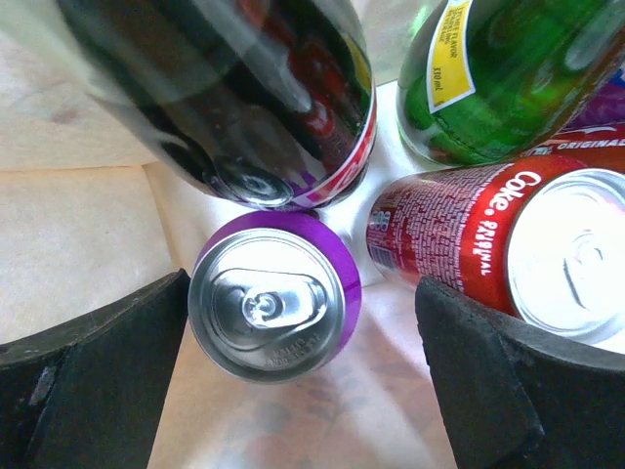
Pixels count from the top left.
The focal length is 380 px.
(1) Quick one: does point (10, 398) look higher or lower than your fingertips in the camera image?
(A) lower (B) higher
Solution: A
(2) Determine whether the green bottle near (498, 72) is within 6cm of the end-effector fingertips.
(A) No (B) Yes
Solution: A
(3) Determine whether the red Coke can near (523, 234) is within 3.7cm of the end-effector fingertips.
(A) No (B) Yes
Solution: A
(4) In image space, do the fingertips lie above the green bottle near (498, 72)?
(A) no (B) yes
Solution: A
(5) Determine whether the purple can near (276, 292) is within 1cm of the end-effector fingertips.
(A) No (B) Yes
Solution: A
